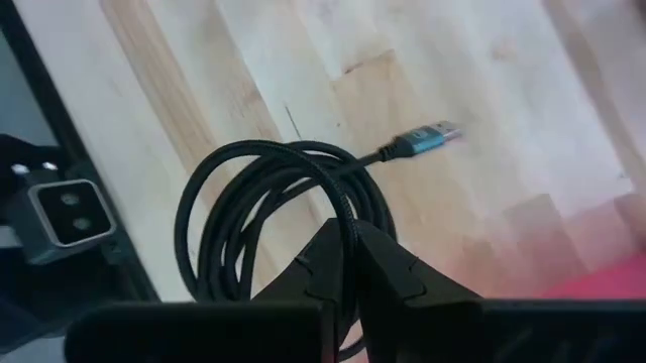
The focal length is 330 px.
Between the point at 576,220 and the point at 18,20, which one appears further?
the point at 18,20

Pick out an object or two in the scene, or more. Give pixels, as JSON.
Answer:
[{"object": "coil", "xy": [342, 214]}]

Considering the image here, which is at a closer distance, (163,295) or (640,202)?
(640,202)

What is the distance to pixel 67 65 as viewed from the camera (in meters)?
0.244

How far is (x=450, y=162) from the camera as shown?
20.5cm

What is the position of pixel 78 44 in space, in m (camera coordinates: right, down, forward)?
(-0.181, -0.100, 0.241)

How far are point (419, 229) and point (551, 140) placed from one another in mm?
95

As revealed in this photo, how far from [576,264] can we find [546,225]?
0.030 m

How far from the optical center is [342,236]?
91mm

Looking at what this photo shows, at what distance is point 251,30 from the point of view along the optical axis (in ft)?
0.720

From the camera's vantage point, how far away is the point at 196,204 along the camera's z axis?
235mm

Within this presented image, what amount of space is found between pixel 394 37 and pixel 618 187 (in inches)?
6.30

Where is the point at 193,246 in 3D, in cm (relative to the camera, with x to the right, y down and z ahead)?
(-9.3, 4.9, 23.8)

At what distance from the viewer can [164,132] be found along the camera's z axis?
0.772ft

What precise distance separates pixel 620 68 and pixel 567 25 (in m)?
0.038

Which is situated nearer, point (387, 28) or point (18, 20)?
point (387, 28)

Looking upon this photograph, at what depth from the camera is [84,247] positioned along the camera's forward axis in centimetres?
21.3

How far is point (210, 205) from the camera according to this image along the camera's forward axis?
234 mm
